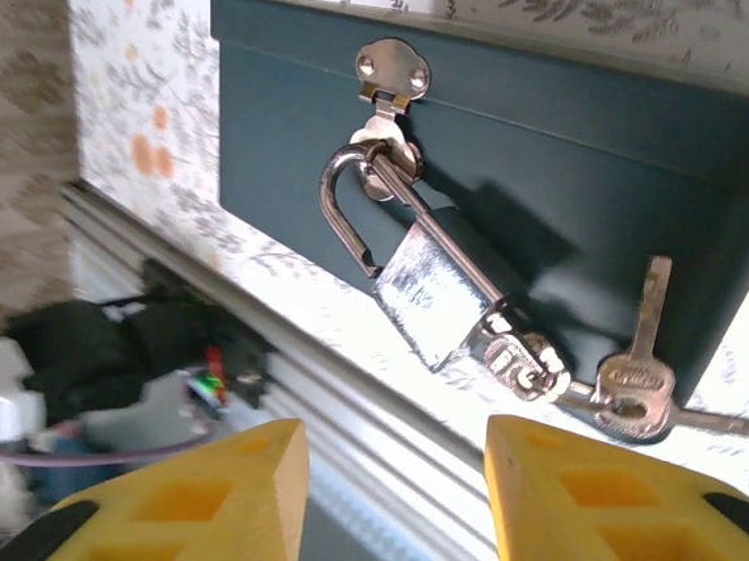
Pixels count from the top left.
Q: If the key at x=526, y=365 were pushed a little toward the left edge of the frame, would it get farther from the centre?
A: no
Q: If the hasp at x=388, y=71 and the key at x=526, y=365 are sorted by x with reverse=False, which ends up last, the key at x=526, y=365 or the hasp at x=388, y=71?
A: the key
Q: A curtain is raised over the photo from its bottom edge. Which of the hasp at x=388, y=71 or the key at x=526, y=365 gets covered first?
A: the key
